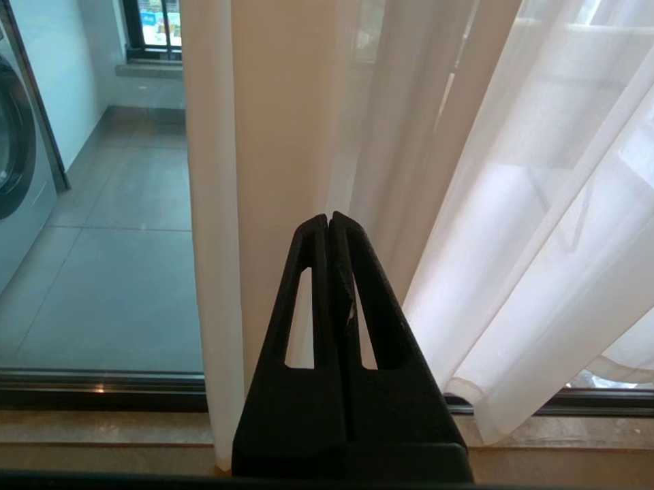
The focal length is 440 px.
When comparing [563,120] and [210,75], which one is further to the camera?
[563,120]

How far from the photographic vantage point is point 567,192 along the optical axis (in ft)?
1.964

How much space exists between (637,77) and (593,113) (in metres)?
0.050

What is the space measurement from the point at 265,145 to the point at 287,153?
2.2 centimetres

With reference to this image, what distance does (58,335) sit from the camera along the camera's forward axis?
1150 mm

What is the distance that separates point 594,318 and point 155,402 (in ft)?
3.069

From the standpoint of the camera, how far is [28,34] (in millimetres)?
1148

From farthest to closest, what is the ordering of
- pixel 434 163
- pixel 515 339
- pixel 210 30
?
pixel 515 339 > pixel 434 163 > pixel 210 30

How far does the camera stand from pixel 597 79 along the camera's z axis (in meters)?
0.490

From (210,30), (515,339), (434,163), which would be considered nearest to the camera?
(210,30)

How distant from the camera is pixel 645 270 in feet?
2.155

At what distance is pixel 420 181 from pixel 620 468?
41.75 inches

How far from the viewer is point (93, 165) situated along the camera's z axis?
1.579 m

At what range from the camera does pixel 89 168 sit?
62.20 inches

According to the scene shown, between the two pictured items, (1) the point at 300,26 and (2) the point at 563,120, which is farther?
(2) the point at 563,120

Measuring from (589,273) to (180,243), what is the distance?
116.8 centimetres

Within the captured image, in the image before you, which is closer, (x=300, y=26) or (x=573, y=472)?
(x=300, y=26)

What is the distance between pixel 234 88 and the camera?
354mm

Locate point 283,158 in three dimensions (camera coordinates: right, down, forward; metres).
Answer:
(-0.042, -0.080, 0.408)

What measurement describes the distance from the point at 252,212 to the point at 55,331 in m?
1.017

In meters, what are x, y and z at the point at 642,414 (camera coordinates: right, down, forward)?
(0.833, 0.451, 1.213)

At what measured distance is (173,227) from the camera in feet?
4.915

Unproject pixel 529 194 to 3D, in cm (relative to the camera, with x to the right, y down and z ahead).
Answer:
(26.6, -6.6, 59.8)
